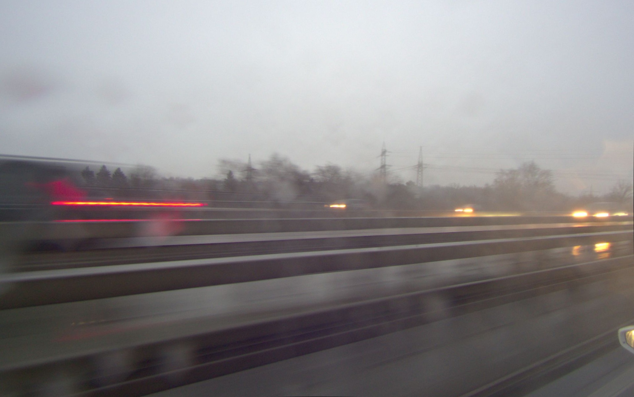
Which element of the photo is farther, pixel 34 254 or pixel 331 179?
pixel 331 179

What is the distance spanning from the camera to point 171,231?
3.28 meters

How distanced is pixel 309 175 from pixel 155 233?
40791 millimetres

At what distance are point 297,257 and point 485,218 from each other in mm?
3727

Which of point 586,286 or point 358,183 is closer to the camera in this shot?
point 586,286

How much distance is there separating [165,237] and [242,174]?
2622 millimetres

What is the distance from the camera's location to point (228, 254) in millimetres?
3955

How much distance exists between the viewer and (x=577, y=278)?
4311mm

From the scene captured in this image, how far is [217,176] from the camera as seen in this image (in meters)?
5.78

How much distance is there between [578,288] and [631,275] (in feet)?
8.01

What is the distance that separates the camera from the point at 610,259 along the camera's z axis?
16.3ft

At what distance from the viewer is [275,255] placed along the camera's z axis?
3.93 meters

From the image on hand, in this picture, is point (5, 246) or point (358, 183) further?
point (358, 183)

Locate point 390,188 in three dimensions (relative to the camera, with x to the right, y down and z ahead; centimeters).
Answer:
(957, -156, 4402)

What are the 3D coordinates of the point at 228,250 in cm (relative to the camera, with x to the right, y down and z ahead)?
(-112, 59, 400)

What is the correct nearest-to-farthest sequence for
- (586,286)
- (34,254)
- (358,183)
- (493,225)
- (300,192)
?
(34,254)
(586,286)
(493,225)
(300,192)
(358,183)

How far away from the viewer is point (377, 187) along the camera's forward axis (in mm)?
43170

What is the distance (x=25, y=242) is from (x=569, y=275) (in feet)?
19.8

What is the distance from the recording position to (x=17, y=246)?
9.19 feet

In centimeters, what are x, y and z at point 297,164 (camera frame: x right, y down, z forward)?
(-291, -465, 4361)

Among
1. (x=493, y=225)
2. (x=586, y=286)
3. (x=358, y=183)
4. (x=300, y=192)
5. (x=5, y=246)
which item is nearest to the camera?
(x=5, y=246)

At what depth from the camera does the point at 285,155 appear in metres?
44.0

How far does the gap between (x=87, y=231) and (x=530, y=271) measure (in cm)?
470
